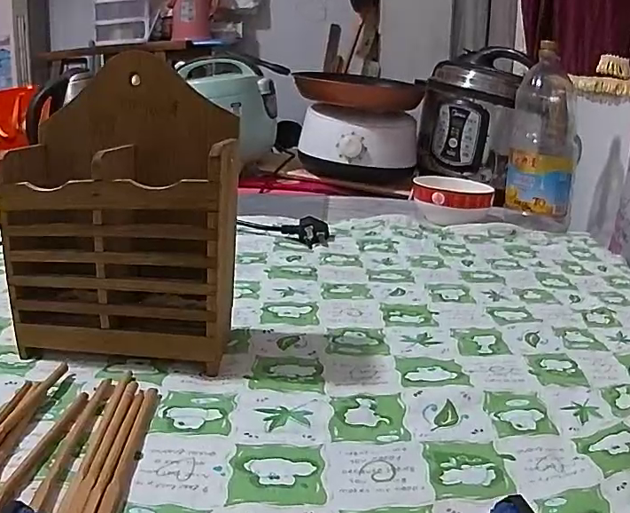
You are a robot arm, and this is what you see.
* **depth reading for the surface at x=50, y=440:** 23.5 centimeters
* **depth of the surface at x=37, y=385:** 28.8 centimeters
* **distance from camera to the surface at x=459, y=67:** 99.8 centimeters
